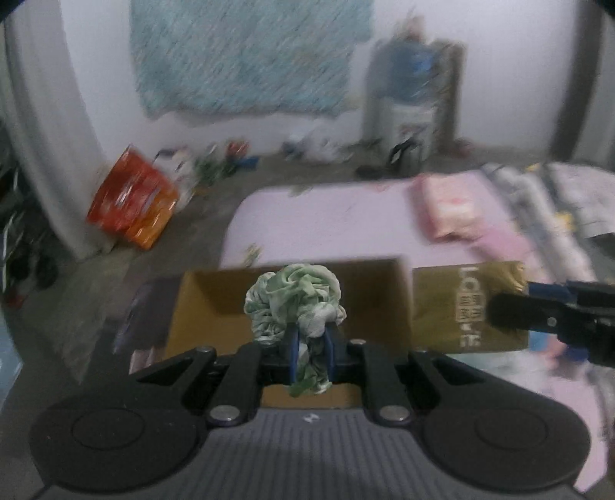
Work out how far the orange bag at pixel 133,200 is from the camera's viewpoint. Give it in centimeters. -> 112.2 centimeters.
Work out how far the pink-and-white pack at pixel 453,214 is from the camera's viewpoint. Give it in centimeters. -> 49.3 centimeters.
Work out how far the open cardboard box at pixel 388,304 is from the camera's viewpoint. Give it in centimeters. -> 37.5 centimeters.
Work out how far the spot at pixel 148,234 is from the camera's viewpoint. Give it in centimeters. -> 119.4 centimeters.
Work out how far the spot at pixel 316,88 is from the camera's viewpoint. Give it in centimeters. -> 141.4 centimeters.
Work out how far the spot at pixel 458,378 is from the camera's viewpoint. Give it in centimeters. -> 7.5 centimeters.
